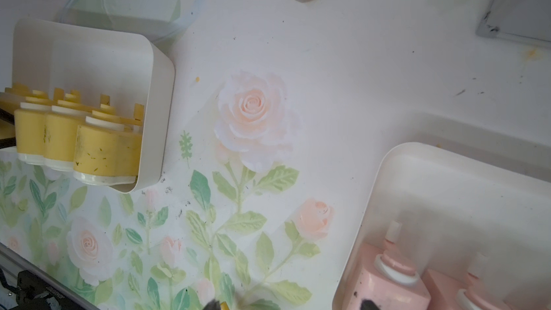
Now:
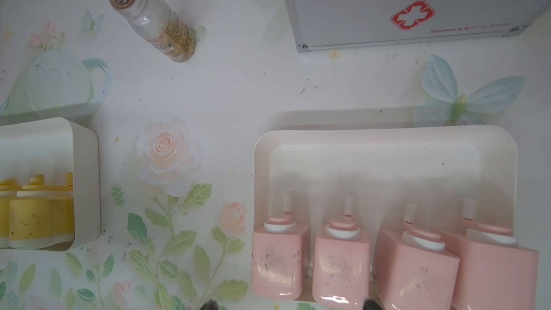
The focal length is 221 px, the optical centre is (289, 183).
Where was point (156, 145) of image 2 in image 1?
[242, 102]
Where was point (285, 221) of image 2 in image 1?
[409, 271]
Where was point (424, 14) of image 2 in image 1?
out of view
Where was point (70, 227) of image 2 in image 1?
[133, 169]
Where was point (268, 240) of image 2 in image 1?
[385, 288]
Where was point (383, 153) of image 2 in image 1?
[548, 214]
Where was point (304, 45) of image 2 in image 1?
[496, 29]
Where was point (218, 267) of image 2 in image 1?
[282, 263]
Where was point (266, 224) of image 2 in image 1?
[383, 265]
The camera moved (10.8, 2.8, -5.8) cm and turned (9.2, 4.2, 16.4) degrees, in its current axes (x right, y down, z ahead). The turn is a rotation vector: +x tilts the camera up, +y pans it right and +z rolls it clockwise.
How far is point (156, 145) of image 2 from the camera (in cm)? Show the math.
Match in image 1: (242, 102)
Lens distortion: small, but non-square pixels can throw off triangulation
Estimated depth ≈ 34.3 cm
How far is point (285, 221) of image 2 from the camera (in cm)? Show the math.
Match in image 1: (409, 271)
Lens distortion: small, but non-square pixels can throw off triangulation
Estimated depth ≈ 23.2 cm
